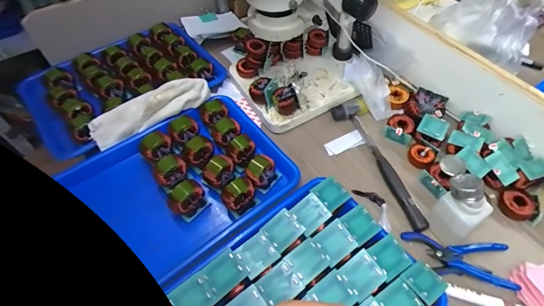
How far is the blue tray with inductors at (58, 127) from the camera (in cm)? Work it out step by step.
Endpoints: (36, 127), (200, 44)
Actual span ≈ 35.9 cm
Span in the image = √((200 - 36)² + (127 - 44)²) = 184 px
Focal length ≈ 330 px
Depth = focal length × actual span / span in the image = 330 × 35.9 / 184 = 64.4 cm
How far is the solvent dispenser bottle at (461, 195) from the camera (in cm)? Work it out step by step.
Endpoints: (454, 155), (454, 244)
Actual span ≈ 12.4 cm
Span in the image = 244 - 155 = 89 px
Depth = focal length × actual span / span in the image = 330 × 12.4 / 89 = 46.0 cm
